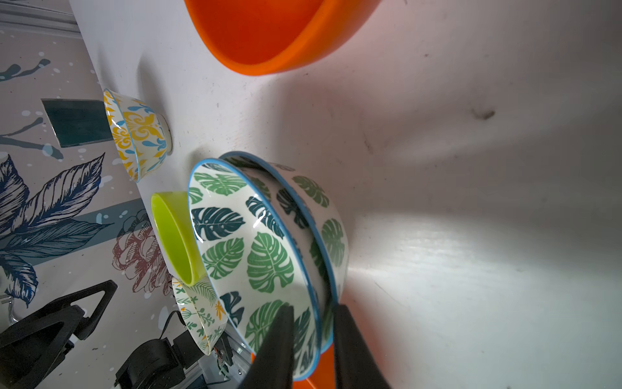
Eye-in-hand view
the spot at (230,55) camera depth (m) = 0.095
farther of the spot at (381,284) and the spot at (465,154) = spot at (381,284)
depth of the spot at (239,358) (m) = 0.397
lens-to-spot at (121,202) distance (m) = 0.638
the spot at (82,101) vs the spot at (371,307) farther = spot at (82,101)
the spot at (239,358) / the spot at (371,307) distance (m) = 0.360
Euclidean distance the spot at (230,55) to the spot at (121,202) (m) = 0.757
